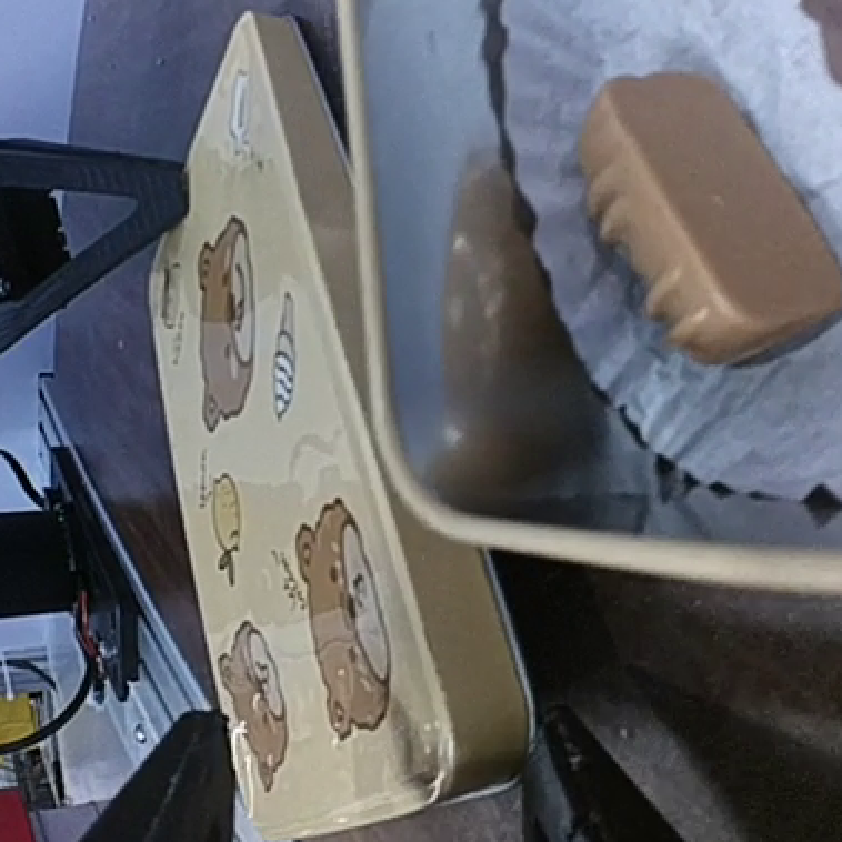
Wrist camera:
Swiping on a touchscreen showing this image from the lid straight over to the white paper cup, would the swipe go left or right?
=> Right
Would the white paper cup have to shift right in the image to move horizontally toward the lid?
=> No
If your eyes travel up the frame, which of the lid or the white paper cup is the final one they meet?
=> The white paper cup
